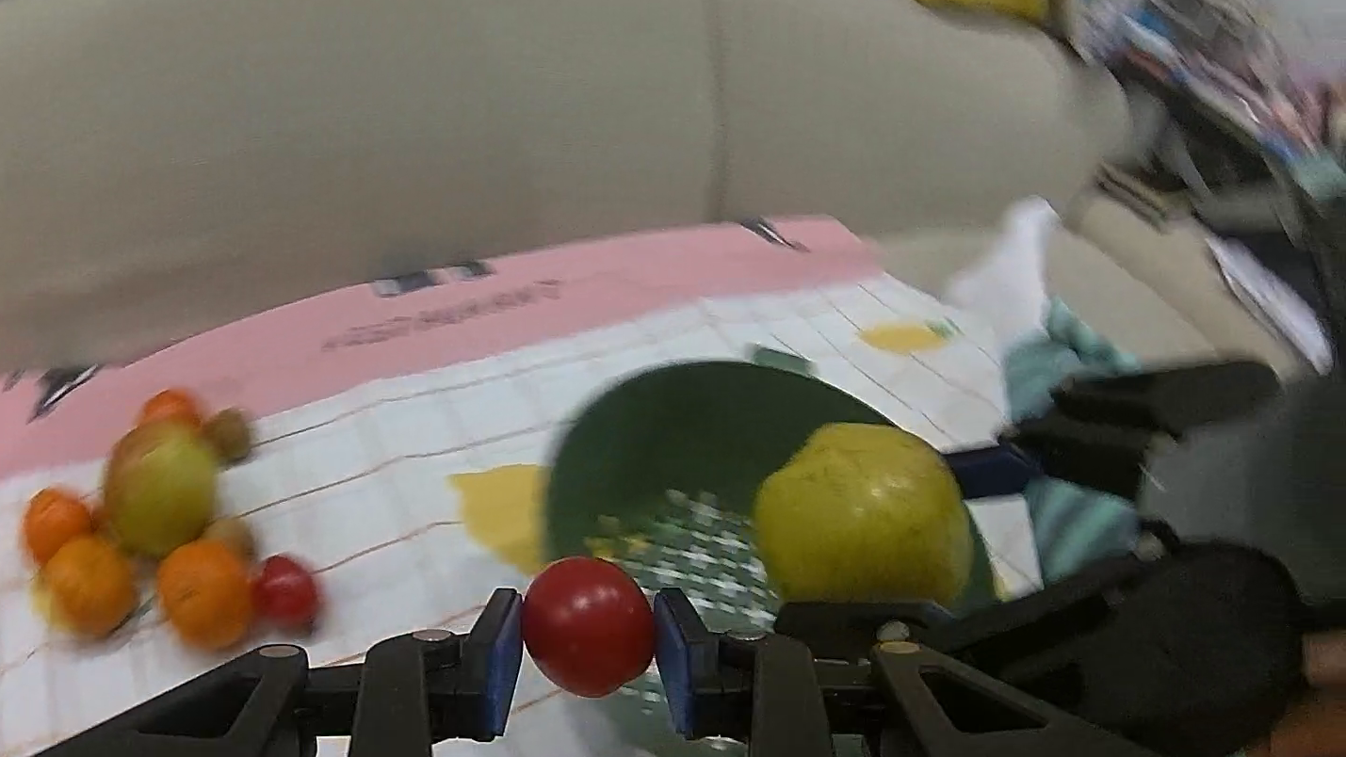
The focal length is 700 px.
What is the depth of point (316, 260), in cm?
46.3
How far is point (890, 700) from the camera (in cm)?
8.4
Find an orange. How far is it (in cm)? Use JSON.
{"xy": [202, 582], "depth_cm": 25.6}
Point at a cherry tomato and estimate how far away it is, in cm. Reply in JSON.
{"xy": [590, 624], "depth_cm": 13.5}
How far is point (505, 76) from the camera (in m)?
0.474
